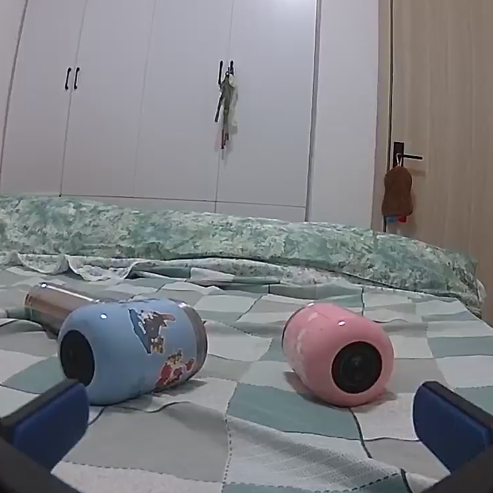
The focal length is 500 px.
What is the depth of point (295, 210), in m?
2.320
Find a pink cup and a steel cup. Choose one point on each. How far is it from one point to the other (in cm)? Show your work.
Pink cup: pixel (339, 354), depth ≈ 40.0 cm
Steel cup: pixel (51, 303), depth ≈ 58.1 cm
Gap across the image ≈ 32.2 cm
Depth gap = 58.1 - 40.0 = 18.1 cm
Distance = √(gap across the image² + depth gap²) = √(32.2² + 18.1²) = 36.9 cm
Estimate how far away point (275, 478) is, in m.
0.262
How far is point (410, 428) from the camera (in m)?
0.344
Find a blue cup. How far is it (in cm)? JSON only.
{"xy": [131, 354], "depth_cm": 36.5}
